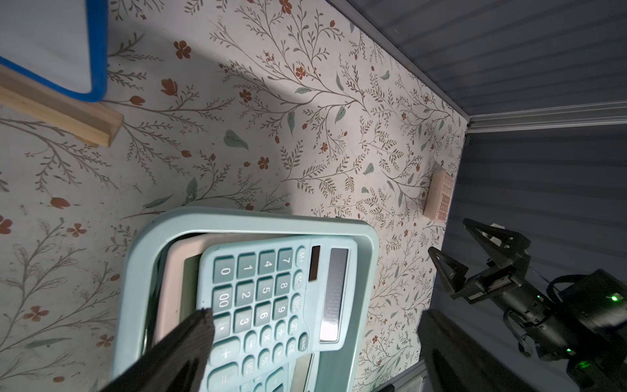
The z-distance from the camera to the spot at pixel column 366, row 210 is 43.3cm.
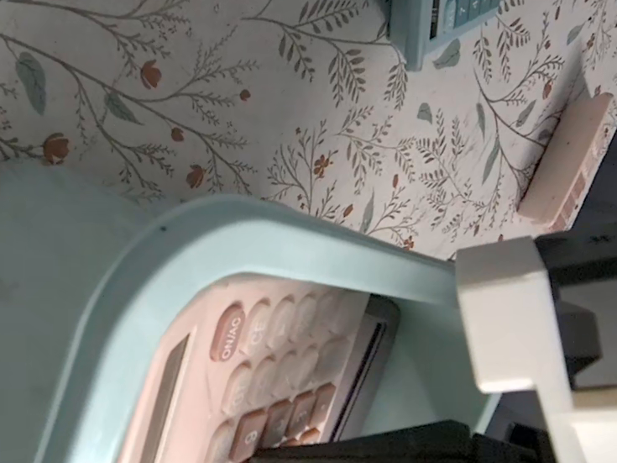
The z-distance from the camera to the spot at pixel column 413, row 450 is 19.3cm.
